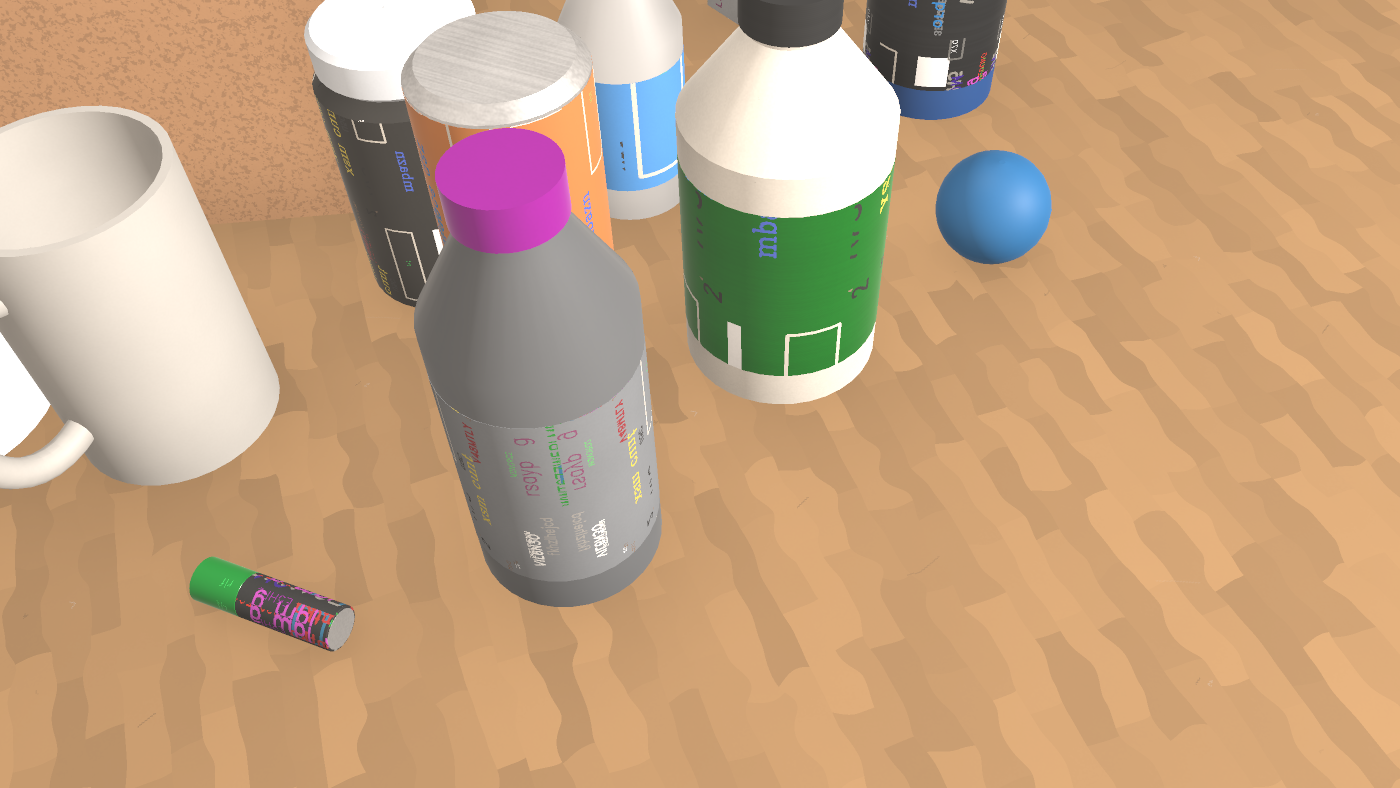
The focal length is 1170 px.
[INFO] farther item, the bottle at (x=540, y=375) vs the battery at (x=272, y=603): the battery
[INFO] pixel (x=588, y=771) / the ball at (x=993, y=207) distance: 242 mm
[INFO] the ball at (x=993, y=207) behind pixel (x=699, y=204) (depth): 63 mm
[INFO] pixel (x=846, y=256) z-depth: 367 mm
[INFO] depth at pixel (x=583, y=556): 343 mm
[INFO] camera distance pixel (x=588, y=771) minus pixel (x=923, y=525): -50 mm
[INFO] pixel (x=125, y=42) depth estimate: 421 mm
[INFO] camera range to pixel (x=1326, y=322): 431 mm
